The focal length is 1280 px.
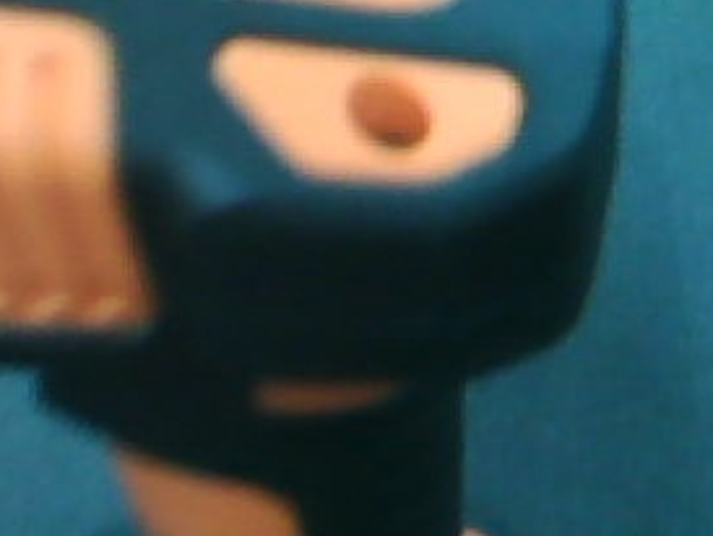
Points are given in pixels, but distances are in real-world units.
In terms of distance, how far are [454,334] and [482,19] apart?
0.024 m

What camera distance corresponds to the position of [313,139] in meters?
0.090

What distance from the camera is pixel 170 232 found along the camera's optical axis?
88 mm

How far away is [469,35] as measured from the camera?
0.097 meters

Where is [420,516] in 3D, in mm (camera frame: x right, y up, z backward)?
(8, -30, -166)

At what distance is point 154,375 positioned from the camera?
0.120m

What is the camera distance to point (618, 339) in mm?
266

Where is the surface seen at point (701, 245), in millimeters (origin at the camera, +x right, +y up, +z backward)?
(72, 5, -278)

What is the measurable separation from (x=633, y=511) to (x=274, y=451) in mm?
120

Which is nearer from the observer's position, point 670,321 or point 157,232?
point 157,232

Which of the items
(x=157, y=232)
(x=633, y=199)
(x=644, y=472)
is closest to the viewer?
(x=157, y=232)

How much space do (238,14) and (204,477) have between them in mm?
70

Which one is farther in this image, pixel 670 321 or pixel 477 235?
pixel 670 321

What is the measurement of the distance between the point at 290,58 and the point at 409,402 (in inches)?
2.31

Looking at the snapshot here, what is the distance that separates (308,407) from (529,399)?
13.8 centimetres

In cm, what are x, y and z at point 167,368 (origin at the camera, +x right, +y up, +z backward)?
(-1.5, -0.8, -10.6)

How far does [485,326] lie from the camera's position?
10.0 cm

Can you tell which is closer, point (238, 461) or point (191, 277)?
point (191, 277)

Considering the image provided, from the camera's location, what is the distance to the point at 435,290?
0.095 metres

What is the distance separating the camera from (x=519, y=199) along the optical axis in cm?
9.4

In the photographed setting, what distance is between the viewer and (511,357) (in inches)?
4.12

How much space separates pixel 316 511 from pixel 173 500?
17mm

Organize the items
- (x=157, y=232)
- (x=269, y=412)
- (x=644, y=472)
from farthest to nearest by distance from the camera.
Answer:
(x=644, y=472)
(x=269, y=412)
(x=157, y=232)
